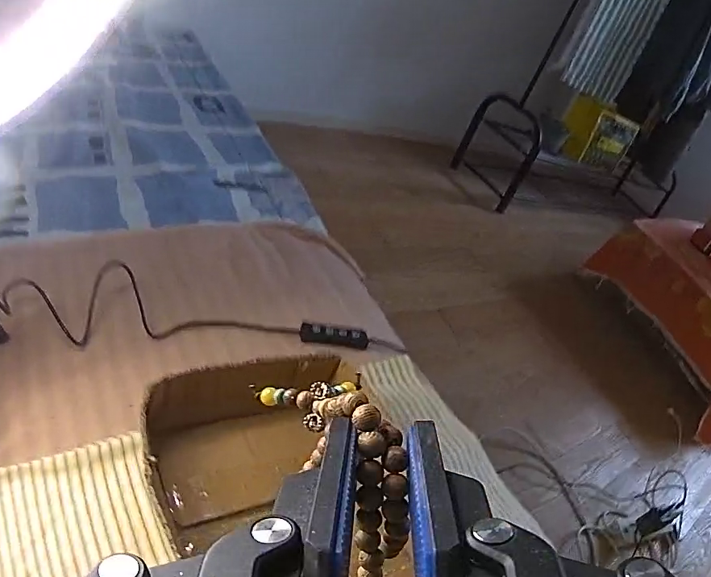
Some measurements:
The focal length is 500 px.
pixel (93, 79)/pixel (697, 144) farther from lens:
pixel (697, 144)
pixel (351, 16)/pixel (193, 537) farther from lens:
pixel (351, 16)
pixel (484, 302)/pixel (641, 207) farther from lens:
pixel (641, 207)
pixel (230, 279) observed depth:
52 centimetres
pixel (193, 537) distance from pixel (641, 207):
324 centimetres
